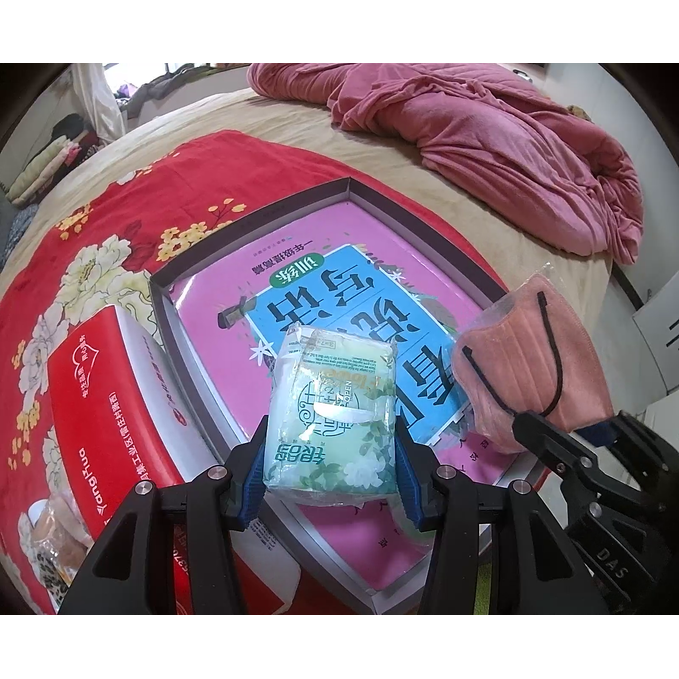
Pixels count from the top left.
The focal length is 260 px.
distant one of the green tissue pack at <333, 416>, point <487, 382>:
Point <487, 382>
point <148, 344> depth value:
131 millimetres
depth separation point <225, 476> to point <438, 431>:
86 millimetres
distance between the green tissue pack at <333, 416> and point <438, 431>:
95 millimetres
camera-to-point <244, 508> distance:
67 millimetres
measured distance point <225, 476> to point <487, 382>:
143 millimetres
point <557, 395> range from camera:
104 millimetres
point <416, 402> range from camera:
168 millimetres
